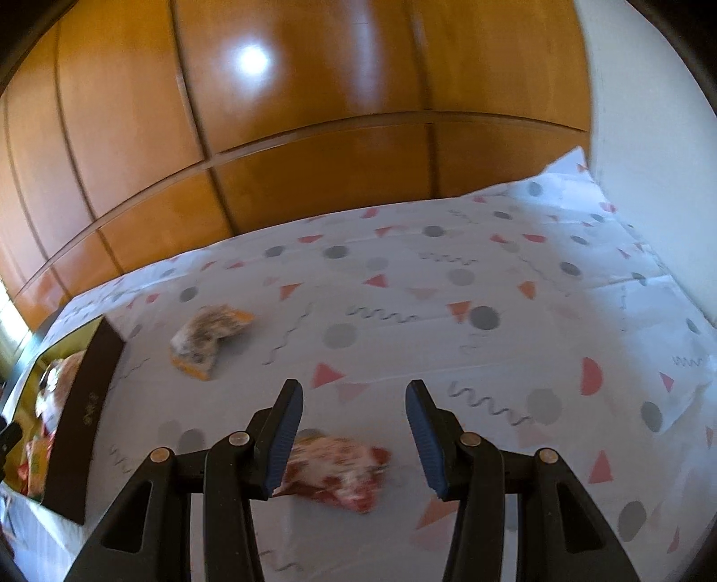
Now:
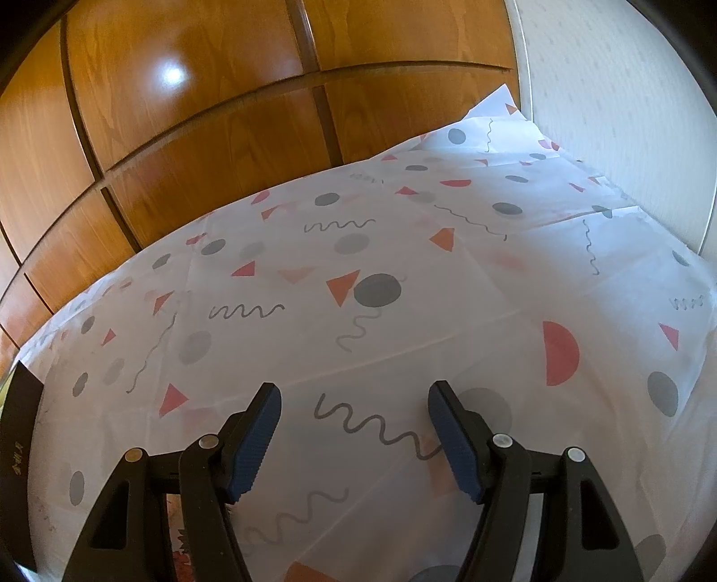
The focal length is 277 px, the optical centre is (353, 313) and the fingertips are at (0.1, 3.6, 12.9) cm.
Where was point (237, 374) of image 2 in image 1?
[388, 362]
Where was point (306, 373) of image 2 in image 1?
[442, 367]
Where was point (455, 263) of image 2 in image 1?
[534, 309]
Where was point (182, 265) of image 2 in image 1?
[305, 261]
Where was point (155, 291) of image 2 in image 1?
[278, 279]
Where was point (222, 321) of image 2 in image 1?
[363, 319]
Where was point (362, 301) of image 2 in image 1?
[474, 324]
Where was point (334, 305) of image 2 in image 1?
[455, 323]
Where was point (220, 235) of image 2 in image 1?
[339, 242]
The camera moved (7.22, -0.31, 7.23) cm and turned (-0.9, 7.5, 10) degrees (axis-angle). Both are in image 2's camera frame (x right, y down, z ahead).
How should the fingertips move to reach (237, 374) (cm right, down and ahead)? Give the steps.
In image 1: (388, 362)
Lens distortion: too large to triangulate
Depth by eye ≈ 14.8 cm
Right of the camera ≈ -6.7 cm
Down from the camera ≈ 3.6 cm
From the fingertips = (right, down, depth) - fingertips = (-6.7, 3.6, 14.8) - (0.1, 3.6, 12.9) = (-6.8, 0.0, 1.9) cm
Between the fingers? no
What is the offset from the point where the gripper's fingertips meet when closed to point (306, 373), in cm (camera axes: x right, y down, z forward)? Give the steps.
In image 1: (442, 367)
Lens distortion: small
Corrected for the turn = (442, 367) rotated by (0.9, -7.5, -10) degrees = (411, 348)
Parallax in x = 411 - 306 = 105 px
Pixels from centre = 411 - 353 = 58 px
Depth = (focal length · move right - pixels from centre · move ahead) / parallax = (277 · 7.22 - 58 · 7.23) / 105 = (1999.94 - 419.34) / 105 = 1580.6 / 105 = 15.1 cm
Right of the camera = (x - centre x) · depth / focal length = (306 - 353) · 15.1 / 277 = -2.6 cm
Down from the camera = (y - centre y) · depth / focal length = (373 - 313) · 15.1 / 277 = 3.3 cm
From the fingertips = (right, down, depth) - fingertips = (-2.6, 3.3, 15.1) - (0.1, 3.6, 12.9) = (-2.7, -0.3, 2.2) cm
Between the fingers? no
